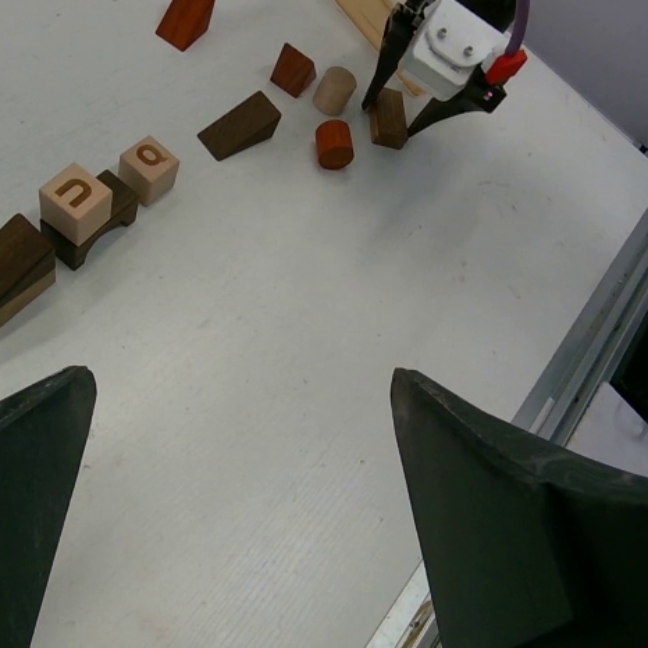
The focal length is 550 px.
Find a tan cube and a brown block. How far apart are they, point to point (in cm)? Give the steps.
Tan cube: pixel (77, 202), depth ≈ 31.3 cm
Brown block: pixel (249, 125), depth ≈ 43.4 cm
Offset across the image ≈ 13.0 cm
Depth offset = 43.4 − 31.3 = 12.1 cm
Straight-line distance = √(offset across the image² + depth offset²) = √(13.0² + 12.1²) = 17.8 cm
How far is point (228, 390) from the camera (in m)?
0.36
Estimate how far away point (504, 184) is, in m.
0.52
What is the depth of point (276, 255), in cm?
41.2
